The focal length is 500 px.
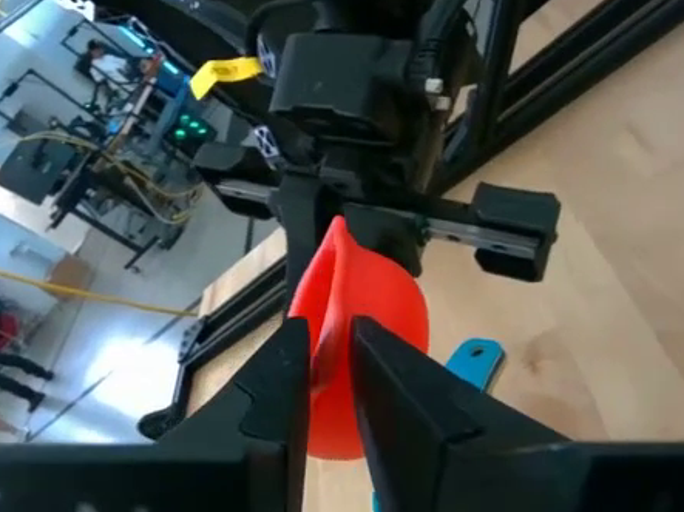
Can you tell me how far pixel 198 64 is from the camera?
0.432 meters

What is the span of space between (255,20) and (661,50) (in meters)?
0.334

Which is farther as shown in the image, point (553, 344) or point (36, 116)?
point (36, 116)

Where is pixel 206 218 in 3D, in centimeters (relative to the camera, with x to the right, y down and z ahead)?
(-113.3, -31.3, 406.0)

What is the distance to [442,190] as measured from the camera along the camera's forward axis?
528 mm

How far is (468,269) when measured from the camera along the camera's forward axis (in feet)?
1.475

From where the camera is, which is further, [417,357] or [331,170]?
[331,170]

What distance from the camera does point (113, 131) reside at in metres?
4.409

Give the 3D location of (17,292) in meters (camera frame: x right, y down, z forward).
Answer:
(-3.165, 0.356, 4.546)

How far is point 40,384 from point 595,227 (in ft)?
17.376

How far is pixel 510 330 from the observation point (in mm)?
387

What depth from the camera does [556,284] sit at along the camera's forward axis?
1.247 ft

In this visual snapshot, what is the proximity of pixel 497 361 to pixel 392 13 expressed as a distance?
0.697 feet

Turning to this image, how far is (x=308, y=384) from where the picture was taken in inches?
3.10

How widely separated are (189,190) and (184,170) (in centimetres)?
22.2

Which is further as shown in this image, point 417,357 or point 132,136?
point 132,136

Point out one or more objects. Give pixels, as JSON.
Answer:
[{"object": "red cup", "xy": [386, 293]}]

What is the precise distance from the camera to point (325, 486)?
0.430 metres
